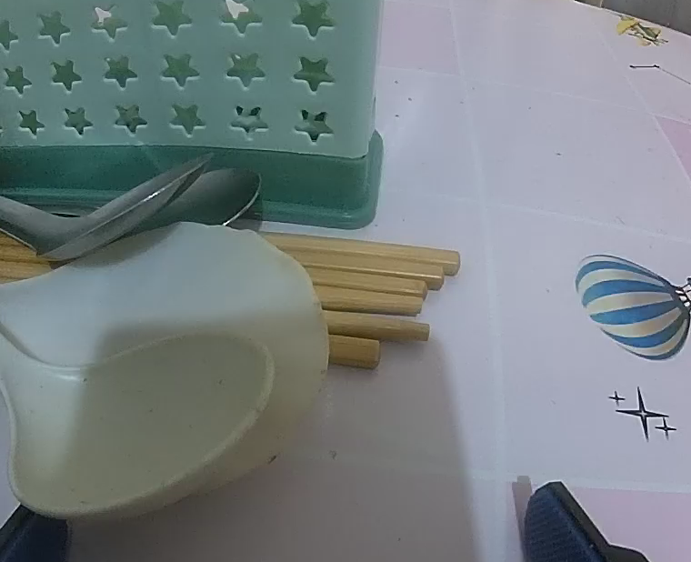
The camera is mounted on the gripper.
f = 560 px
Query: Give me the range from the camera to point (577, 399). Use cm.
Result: 14
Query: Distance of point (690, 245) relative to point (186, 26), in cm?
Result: 19
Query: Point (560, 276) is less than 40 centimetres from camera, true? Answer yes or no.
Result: yes
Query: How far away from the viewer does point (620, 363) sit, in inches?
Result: 6
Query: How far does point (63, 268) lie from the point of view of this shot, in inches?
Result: 6
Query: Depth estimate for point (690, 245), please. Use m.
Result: 0.18
